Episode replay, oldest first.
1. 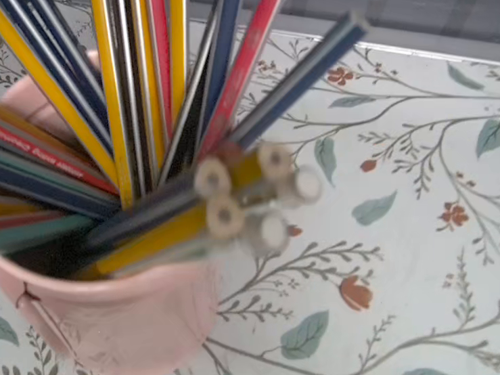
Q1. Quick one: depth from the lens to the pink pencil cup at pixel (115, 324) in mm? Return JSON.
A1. {"estimate_mm": 150}

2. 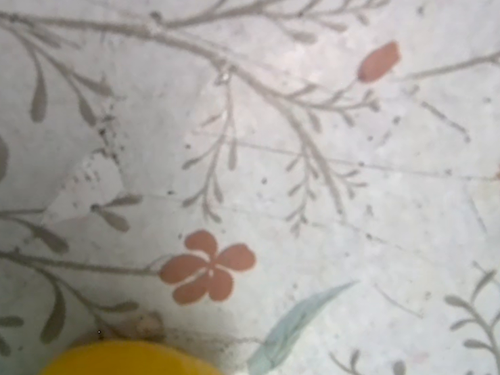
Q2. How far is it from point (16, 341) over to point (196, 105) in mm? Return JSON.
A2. {"estimate_mm": 57}

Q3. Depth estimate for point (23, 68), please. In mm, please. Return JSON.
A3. {"estimate_mm": 65}

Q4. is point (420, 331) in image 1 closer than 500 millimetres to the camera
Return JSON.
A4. {"estimate": true}

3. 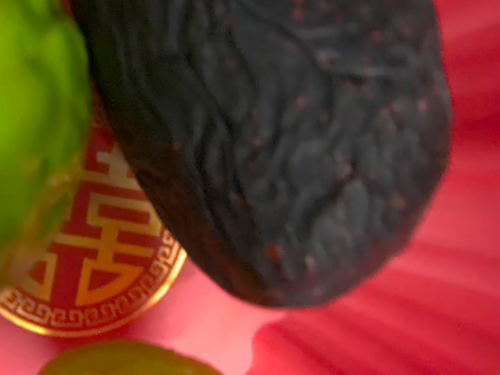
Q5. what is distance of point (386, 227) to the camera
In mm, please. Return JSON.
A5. {"estimate_mm": 75}

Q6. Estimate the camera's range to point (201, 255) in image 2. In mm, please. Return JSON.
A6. {"estimate_mm": 93}

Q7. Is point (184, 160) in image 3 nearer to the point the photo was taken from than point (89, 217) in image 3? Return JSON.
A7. {"estimate": true}

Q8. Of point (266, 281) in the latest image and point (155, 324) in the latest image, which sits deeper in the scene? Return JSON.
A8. {"estimate": "point (155, 324) in the latest image"}

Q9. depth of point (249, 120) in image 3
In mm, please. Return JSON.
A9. {"estimate_mm": 64}

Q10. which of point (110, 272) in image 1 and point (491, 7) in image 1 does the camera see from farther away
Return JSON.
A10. {"estimate": "point (491, 7) in image 1"}

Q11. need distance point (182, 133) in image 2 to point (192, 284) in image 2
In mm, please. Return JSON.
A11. {"estimate_mm": 31}

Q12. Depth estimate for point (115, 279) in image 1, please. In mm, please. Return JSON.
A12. {"estimate_mm": 126}

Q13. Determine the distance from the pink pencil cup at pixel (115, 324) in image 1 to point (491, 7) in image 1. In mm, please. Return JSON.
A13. {"estimate_mm": 351}

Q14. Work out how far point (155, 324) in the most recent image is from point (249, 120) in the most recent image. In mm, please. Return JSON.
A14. {"estimate_mm": 78}

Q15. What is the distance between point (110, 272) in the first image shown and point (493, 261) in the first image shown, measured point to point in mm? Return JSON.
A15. {"estimate_mm": 220}

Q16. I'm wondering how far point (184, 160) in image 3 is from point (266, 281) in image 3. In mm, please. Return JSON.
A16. {"estimate_mm": 21}

